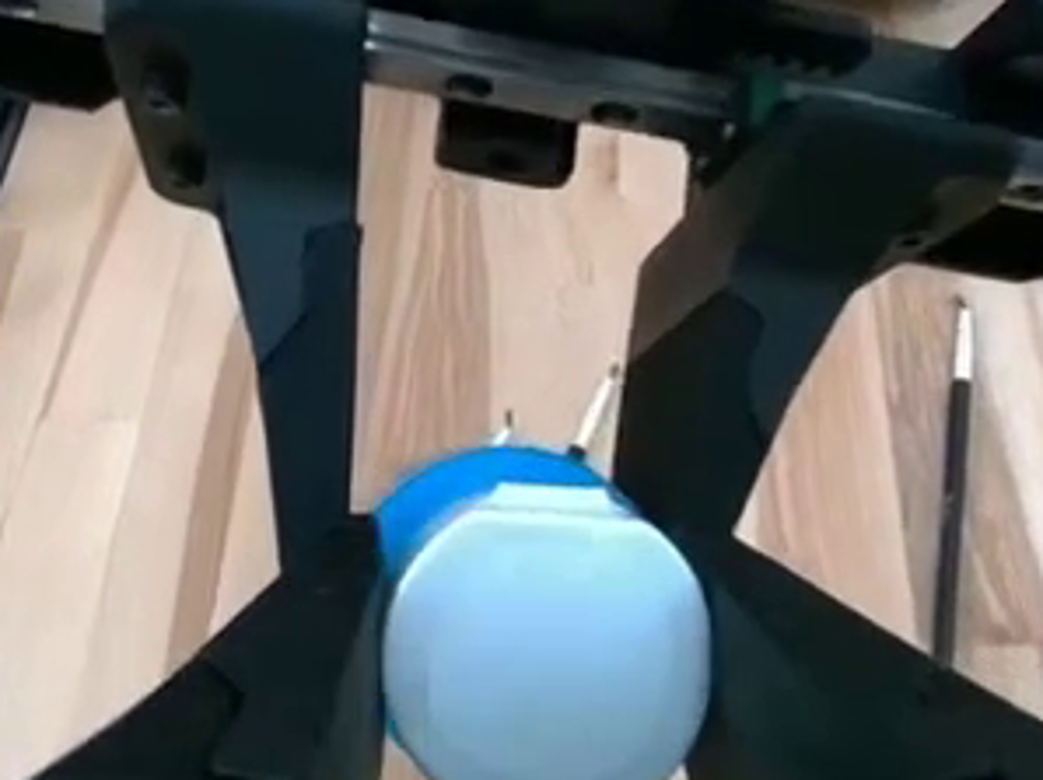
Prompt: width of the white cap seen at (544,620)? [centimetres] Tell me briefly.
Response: Edge to edge, the white cap seen at (544,620) spans 2.7 centimetres.

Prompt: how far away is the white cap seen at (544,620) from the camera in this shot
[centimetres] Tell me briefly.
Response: The distance from the camera to the white cap seen at (544,620) is 9.1 centimetres.

